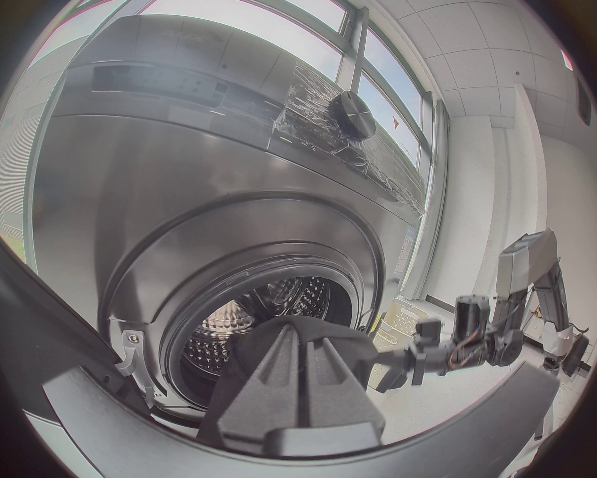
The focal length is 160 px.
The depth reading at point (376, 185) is 197mm.
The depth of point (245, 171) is 115mm.
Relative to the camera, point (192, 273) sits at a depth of 121mm.
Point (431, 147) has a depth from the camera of 1572mm.
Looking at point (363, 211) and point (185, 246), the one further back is point (363, 211).
